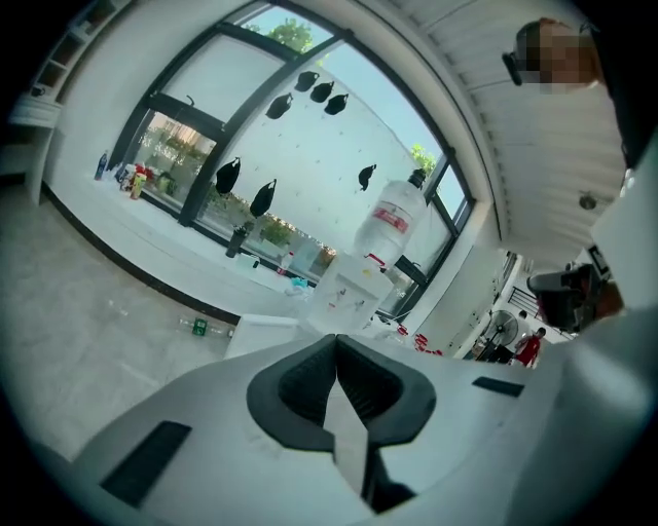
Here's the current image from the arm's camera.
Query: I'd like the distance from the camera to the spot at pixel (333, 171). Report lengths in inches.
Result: Roughly 44.4in
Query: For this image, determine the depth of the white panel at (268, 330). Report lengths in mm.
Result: Roughly 672mm
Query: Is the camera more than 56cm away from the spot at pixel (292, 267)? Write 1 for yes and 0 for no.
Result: 1
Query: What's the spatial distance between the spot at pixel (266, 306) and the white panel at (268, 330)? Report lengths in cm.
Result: Roughly 32.1cm
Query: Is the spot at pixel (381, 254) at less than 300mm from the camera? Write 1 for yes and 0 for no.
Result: 0
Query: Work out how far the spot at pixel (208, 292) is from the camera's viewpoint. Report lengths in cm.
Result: Roughly 79.7cm
